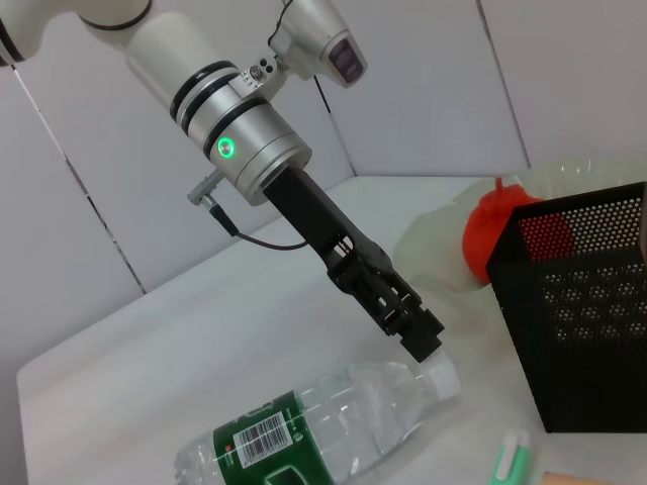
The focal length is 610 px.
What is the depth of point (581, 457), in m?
0.32
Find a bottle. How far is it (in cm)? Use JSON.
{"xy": [331, 428], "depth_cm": 36.8}
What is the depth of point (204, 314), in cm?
74.3
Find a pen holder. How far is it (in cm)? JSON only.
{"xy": [567, 270], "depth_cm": 29.1}
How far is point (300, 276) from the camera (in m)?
0.73
